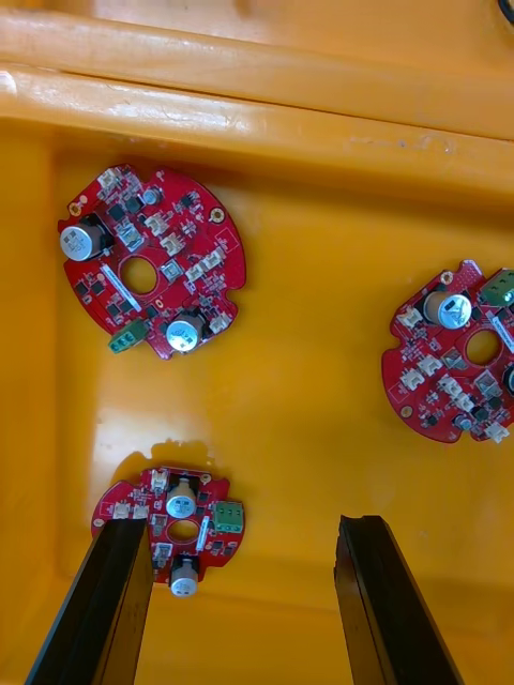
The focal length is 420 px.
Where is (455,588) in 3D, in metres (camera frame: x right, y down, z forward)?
(0.137, 0.167, 0.272)

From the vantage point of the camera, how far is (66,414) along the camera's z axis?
0.242 m

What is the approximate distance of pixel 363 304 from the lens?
21.3cm

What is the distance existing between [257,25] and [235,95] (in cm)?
7.6

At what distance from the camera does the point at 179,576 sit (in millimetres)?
252

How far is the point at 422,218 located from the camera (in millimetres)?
199

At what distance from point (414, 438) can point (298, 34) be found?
209 mm

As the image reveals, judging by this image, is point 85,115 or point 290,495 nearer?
point 85,115

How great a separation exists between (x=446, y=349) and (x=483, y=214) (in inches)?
2.62

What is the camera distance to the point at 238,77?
5.01 inches

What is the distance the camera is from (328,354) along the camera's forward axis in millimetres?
222

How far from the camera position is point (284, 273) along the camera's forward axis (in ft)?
0.688

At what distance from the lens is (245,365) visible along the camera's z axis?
226mm

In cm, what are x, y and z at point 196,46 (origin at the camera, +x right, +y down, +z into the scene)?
(-1.5, -8.6, 12.5)

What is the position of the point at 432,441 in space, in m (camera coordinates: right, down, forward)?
(0.105, 0.062, 0.237)

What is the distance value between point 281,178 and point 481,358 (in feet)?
0.446

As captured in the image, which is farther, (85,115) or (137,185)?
(137,185)

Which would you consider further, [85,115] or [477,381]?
[477,381]

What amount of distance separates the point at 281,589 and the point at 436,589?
10.2 cm

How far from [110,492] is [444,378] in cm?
19.3

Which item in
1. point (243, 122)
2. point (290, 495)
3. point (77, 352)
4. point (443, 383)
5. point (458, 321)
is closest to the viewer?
point (243, 122)

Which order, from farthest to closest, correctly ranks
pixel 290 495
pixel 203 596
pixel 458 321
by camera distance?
pixel 203 596 → pixel 290 495 → pixel 458 321

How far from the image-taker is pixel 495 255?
0.667 feet
